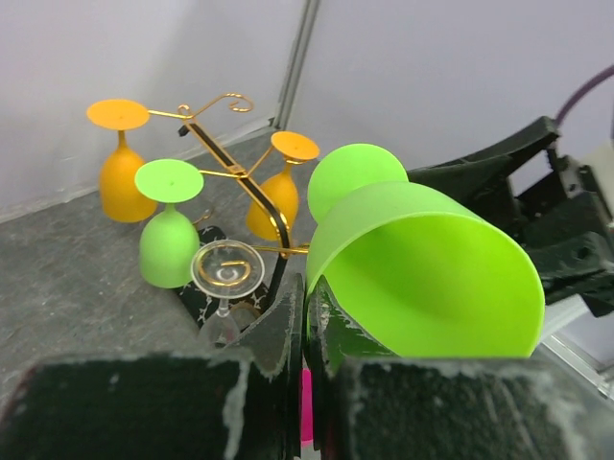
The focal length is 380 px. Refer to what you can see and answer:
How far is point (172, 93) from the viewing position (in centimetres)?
75.6

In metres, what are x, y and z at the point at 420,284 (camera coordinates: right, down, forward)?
(0.054, 0.027, 0.187)

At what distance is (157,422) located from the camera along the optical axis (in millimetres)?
30

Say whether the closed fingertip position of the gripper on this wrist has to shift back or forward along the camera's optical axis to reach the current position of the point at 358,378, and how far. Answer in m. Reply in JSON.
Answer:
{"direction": "back", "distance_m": 0.116}

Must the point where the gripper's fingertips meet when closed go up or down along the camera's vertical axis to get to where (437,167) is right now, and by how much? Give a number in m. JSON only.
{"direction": "up", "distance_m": 0.068}

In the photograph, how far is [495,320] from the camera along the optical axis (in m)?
0.148

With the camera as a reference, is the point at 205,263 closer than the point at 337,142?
Yes

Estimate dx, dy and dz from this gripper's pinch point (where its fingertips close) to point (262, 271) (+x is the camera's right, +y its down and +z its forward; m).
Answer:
(-0.047, 0.022, 0.220)

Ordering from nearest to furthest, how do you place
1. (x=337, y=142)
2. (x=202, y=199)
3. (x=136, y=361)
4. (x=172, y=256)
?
1. (x=136, y=361)
2. (x=172, y=256)
3. (x=202, y=199)
4. (x=337, y=142)

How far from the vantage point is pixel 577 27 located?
0.617 meters

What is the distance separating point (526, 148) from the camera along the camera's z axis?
0.242m

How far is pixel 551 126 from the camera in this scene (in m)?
0.227

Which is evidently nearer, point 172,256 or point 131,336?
point 172,256

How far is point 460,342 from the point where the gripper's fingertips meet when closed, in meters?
0.072

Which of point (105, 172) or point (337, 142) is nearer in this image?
point (105, 172)

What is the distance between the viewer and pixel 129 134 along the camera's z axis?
740 millimetres

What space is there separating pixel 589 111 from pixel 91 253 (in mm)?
931

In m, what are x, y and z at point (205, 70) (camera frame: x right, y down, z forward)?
(-0.226, -0.336, 0.786)

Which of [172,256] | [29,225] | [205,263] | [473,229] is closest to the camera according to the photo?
[473,229]

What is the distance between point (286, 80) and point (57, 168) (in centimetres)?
60.7

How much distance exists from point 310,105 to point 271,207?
666 millimetres

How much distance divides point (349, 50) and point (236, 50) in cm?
27.1

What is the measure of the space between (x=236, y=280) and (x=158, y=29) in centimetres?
52.8

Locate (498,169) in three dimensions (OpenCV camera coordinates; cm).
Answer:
(13.6, -4.4, 27.4)

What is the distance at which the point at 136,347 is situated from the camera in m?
0.580

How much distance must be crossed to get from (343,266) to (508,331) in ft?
0.276

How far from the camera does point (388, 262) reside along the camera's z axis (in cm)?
20.2
